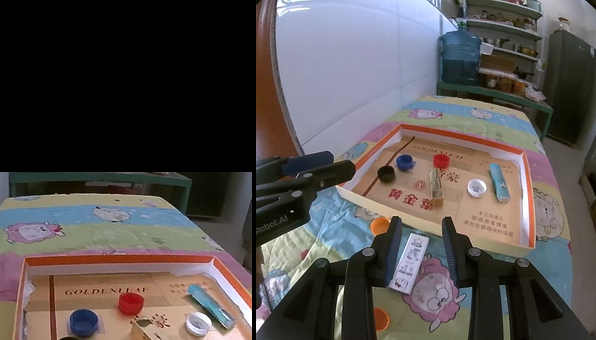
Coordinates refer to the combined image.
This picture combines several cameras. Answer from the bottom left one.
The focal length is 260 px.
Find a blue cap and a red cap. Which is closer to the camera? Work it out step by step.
Blue cap: at (83, 322), depth: about 27.8 cm
Red cap: at (131, 303), depth: about 30.8 cm
Comparison: 27.8 < 30.8
Closer to the camera: blue cap
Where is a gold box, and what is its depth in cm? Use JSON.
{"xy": [156, 339], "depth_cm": 25.8}
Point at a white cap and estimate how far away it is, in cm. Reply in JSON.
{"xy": [199, 324], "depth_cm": 30.1}
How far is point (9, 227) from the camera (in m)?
0.500
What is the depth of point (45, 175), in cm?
93.5
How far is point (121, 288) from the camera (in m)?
0.355
